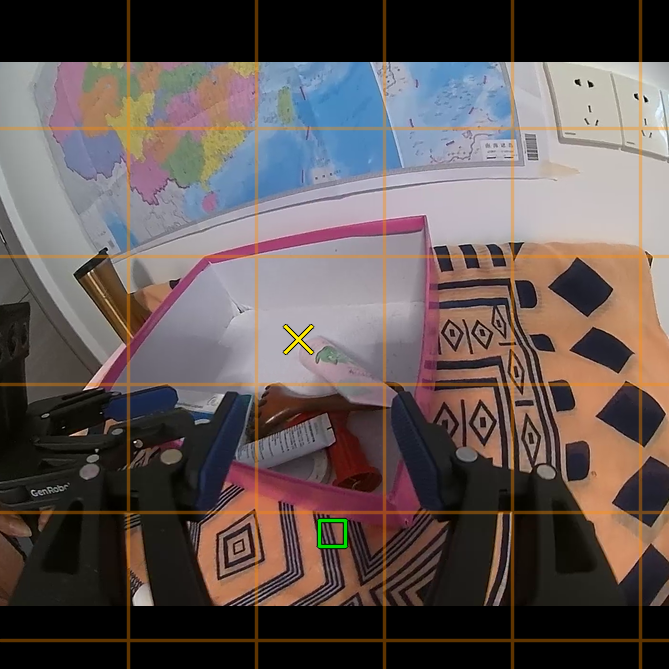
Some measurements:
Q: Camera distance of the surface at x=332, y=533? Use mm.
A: 182 millimeters.
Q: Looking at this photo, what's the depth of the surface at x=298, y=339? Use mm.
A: 346 millimeters.
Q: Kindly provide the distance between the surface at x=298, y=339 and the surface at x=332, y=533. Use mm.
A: 221 millimeters.
